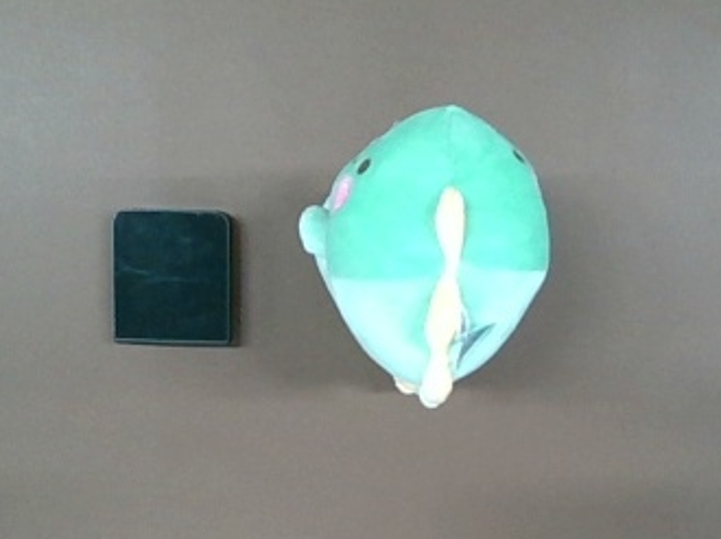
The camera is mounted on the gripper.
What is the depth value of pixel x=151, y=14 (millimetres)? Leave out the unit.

531

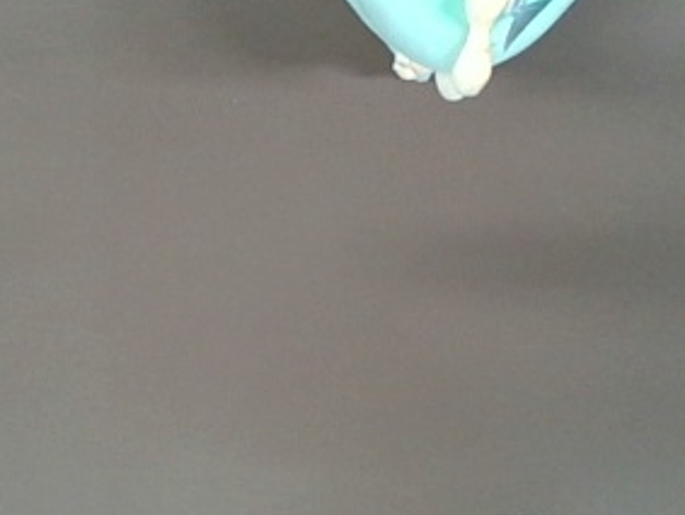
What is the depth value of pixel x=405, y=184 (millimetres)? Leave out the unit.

512

